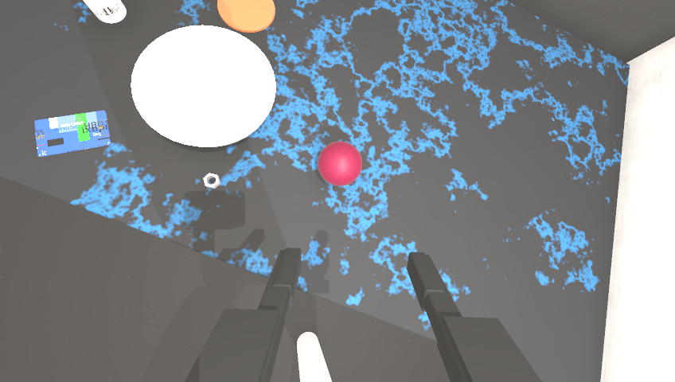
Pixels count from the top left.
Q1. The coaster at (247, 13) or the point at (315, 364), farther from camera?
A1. The point at (315, 364).

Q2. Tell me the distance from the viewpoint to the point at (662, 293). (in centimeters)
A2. 41.3 centimeters.

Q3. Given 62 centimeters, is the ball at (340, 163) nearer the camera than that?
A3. Yes.

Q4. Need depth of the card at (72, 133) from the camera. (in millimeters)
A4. 373 millimeters.

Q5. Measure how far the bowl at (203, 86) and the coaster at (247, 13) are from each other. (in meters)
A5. 0.155 meters.

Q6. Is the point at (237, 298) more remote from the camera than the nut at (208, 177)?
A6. Yes.

